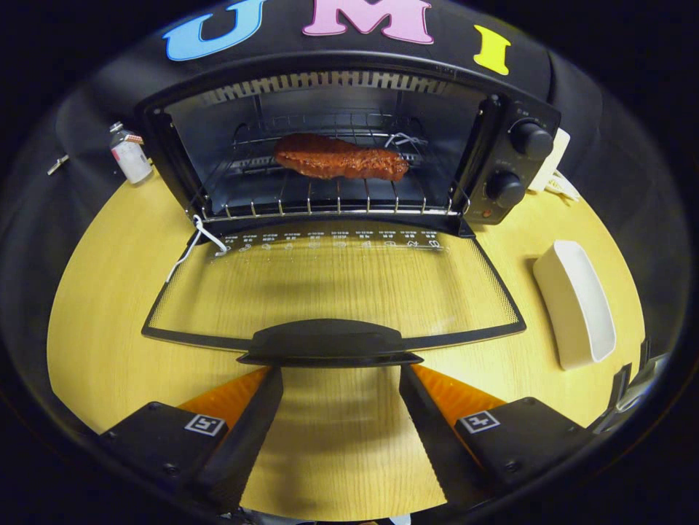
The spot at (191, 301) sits 18 centimeters from the camera.
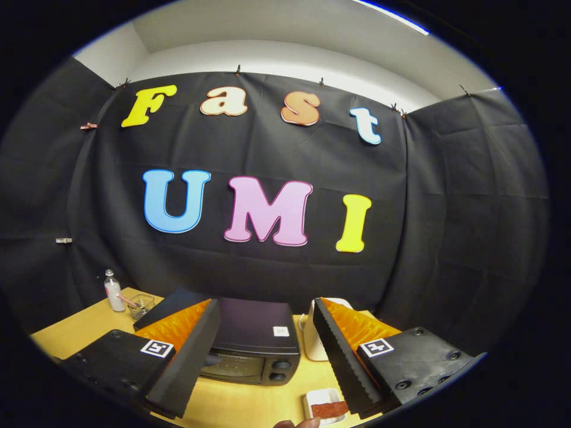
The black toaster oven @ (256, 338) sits 29 centimeters from the camera.
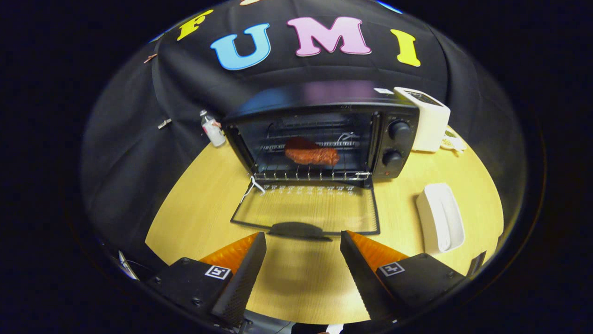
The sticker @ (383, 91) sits 22 centimeters from the camera.
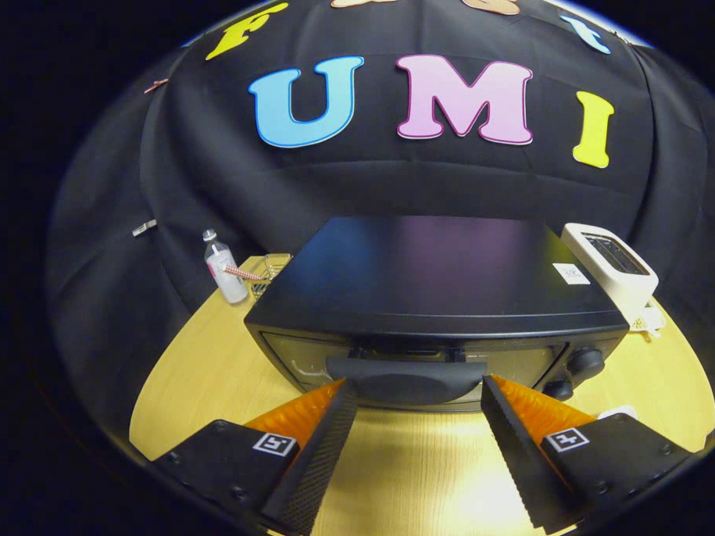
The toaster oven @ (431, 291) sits 19 centimeters from the camera.
